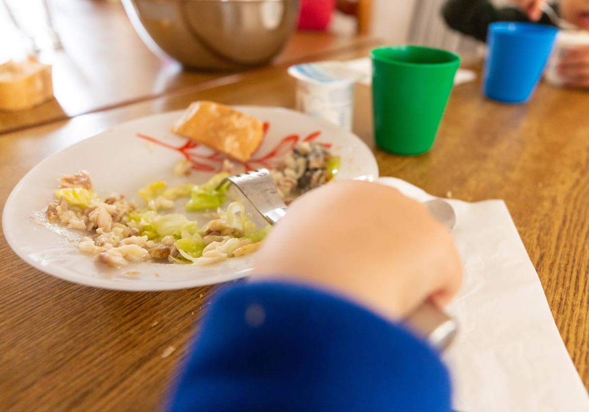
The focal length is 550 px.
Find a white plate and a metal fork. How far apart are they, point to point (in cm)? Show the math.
White plate: pixel (141, 168), depth ≈ 40.0 cm
Metal fork: pixel (277, 209), depth ≈ 33.0 cm
Gap across the image ≈ 10.6 cm
Depth gap = 40.0 − 33.0 = 7.0 cm
Distance = √(gap across the image² + depth gap²) = √(10.6² + 7.0²) = 12.7 cm
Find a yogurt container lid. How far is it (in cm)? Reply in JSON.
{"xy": [326, 73], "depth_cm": 46.7}
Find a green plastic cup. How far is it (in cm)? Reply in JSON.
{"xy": [410, 95], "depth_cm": 42.9}
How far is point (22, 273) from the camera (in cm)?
31.4
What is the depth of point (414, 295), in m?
0.229
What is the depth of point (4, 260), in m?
0.321
